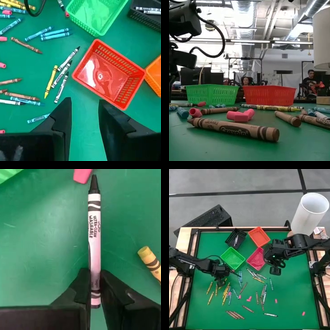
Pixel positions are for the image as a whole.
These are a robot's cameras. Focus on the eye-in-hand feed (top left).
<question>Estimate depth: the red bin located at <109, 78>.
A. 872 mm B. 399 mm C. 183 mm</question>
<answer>B</answer>
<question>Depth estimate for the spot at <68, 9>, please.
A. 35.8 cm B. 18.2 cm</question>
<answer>A</answer>
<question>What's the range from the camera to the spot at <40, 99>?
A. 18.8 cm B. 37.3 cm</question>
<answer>B</answer>
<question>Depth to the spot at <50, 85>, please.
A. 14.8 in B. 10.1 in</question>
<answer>A</answer>
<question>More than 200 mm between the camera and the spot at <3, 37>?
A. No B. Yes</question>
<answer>B</answer>
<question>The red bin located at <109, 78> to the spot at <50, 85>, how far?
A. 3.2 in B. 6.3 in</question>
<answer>B</answer>
